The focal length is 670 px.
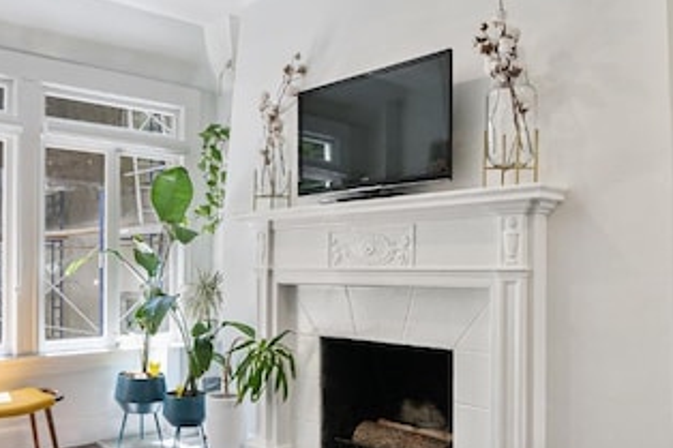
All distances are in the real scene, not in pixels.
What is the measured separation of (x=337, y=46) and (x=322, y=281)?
125 centimetres

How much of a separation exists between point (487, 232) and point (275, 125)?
1.44m

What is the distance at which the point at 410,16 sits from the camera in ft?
11.2

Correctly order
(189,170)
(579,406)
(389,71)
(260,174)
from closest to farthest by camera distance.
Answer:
(579,406), (389,71), (260,174), (189,170)

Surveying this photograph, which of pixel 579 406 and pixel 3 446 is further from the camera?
pixel 3 446

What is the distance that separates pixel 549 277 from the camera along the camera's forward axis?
9.41 ft

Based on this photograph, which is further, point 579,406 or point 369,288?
point 369,288

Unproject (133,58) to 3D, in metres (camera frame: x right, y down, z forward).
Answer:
(-1.48, -1.19, 4.80)

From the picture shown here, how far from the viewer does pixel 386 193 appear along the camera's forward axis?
133 inches

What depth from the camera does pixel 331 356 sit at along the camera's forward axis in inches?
145

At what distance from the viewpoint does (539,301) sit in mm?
2824

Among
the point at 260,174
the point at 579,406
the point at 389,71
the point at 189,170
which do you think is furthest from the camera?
the point at 189,170

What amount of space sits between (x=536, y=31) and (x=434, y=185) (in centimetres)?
75

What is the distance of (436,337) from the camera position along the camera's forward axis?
3.17 m

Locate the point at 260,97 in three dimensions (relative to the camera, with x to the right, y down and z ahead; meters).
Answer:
(-0.47, -0.75, 4.05)

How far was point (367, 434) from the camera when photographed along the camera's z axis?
356cm

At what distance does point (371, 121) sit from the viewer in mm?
3354

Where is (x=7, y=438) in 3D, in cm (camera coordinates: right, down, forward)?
(-205, 133, 383)

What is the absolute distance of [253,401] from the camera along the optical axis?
11.9 ft

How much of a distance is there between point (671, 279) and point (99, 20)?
3636mm

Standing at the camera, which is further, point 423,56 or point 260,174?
point 260,174

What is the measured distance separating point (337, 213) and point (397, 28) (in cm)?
94

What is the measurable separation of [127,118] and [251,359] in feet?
7.31
